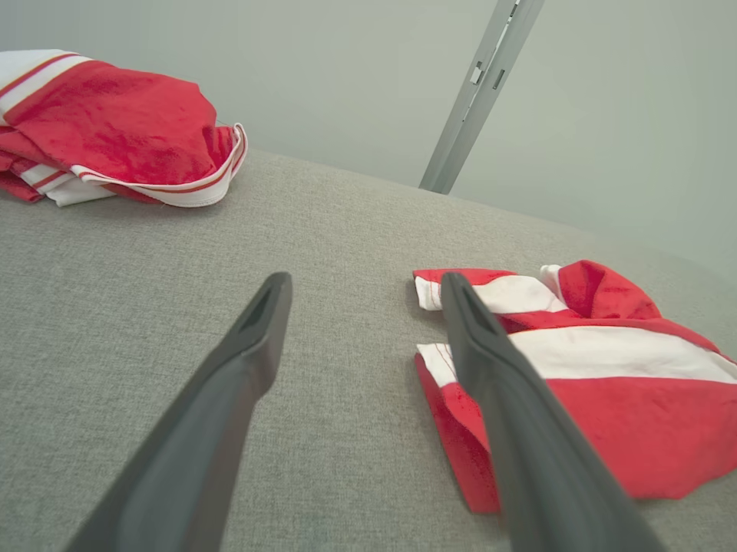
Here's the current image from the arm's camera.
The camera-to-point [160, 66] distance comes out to 59.0 cm.
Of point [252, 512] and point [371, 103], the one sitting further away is point [371, 103].
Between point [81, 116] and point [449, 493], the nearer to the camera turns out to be point [449, 493].
